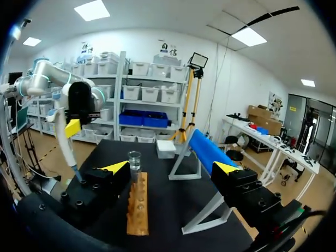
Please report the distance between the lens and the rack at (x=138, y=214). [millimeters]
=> The camera is 240 millimeters from the rack at (x=138, y=214).
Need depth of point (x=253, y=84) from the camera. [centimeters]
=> Its depth is about 258.9 centimeters.
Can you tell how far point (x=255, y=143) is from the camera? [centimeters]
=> Somewhere near 251.0 centimeters.
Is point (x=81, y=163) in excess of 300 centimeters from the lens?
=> no
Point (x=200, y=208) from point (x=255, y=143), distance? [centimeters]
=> 317.2 centimeters
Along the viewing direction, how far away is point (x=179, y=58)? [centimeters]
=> Roughly 218.5 centimeters from the viewpoint.
